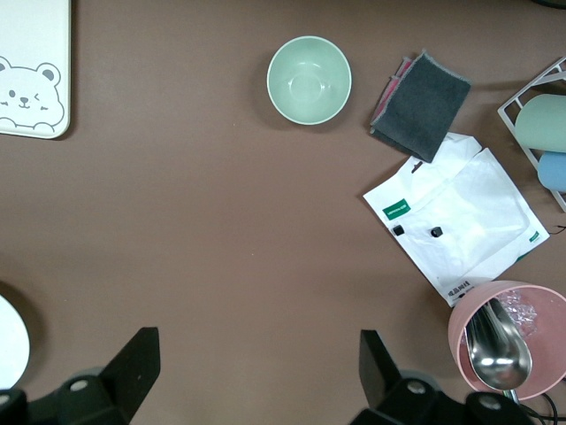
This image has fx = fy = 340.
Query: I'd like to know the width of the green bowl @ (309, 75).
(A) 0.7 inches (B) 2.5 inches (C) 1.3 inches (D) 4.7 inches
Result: D
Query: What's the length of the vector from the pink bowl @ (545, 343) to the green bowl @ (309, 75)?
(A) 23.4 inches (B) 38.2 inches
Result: A
